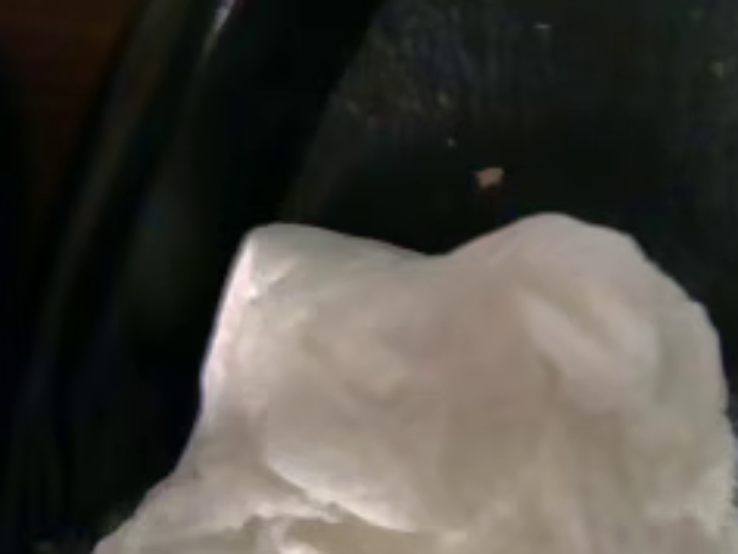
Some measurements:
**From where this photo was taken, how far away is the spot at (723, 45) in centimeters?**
The spot at (723, 45) lies at roughly 10.6 cm from the camera.

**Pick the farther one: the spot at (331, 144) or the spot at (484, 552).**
Of the spot at (331, 144) and the spot at (484, 552), the one with the larger depth is the spot at (331, 144).

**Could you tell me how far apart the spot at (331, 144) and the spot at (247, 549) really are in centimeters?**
The spot at (331, 144) and the spot at (247, 549) sit about 4.5 cm from each other.

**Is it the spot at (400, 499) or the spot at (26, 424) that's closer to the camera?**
Between the spot at (400, 499) and the spot at (26, 424), the one more in the foreground is the spot at (400, 499).

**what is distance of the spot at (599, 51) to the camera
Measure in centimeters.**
Measured from the camera, the spot at (599, 51) is 10.9 cm away.

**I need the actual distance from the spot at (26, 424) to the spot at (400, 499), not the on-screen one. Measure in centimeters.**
The straight-line distance between the spot at (26, 424) and the spot at (400, 499) is 5.1 cm.

